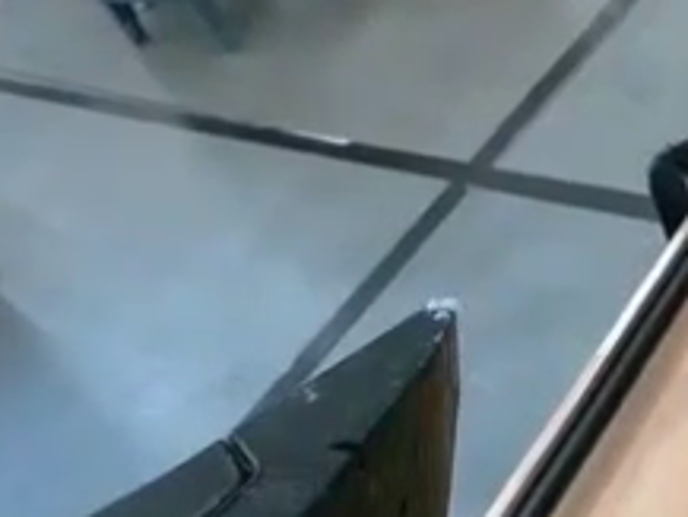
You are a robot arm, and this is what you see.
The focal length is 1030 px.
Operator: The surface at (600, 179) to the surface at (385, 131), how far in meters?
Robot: The distance is about 0.80 metres.
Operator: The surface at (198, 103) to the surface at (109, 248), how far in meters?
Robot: The distance is about 0.73 metres.
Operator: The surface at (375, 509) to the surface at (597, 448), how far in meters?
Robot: The distance is about 0.65 metres.
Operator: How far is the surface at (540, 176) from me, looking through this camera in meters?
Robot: The surface at (540, 176) sits about 2.49 metres away.
